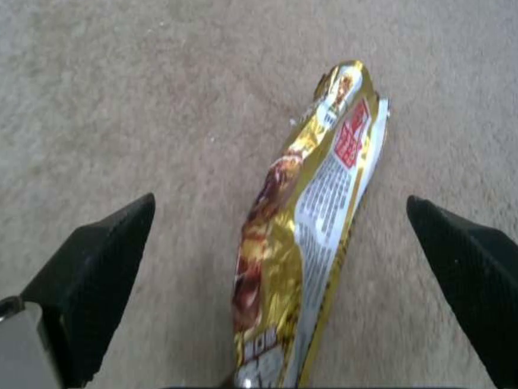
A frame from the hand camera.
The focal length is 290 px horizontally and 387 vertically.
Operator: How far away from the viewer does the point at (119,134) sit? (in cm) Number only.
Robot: 18.5
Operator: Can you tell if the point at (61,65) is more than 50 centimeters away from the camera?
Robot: No.
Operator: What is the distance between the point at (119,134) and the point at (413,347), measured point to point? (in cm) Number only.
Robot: 19.7
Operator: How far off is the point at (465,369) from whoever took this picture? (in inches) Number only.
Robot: 6.1
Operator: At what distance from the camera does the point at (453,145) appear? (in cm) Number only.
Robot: 21.0
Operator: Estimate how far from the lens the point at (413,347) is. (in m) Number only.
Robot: 0.156
